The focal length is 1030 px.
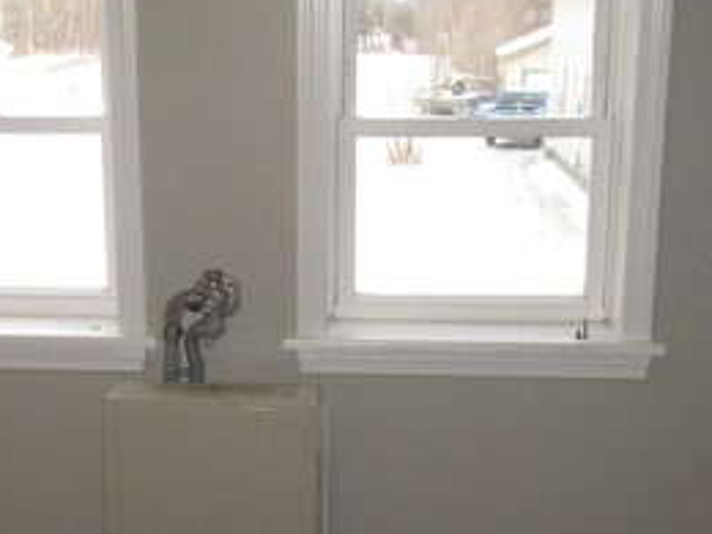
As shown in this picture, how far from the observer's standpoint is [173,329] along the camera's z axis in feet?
7.80

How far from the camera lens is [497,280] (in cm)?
258

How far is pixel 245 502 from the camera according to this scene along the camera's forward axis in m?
2.28

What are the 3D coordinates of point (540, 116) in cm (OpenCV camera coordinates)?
(43, -35, 247)

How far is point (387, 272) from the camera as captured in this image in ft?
8.41

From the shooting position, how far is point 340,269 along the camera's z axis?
2.54 meters

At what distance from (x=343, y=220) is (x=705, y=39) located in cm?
89

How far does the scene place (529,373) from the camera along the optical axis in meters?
2.46

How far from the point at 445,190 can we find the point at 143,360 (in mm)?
837

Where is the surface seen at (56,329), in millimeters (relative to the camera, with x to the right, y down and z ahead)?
(-738, 155, 2480)

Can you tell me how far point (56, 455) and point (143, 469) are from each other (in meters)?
0.38

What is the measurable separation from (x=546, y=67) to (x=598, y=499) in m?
1.04

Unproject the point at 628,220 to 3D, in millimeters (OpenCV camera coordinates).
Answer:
(612, -104, 2397)

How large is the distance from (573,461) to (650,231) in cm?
58

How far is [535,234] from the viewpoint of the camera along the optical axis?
255cm

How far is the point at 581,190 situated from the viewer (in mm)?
2517

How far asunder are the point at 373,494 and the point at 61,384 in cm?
82

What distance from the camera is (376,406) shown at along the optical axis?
2489mm
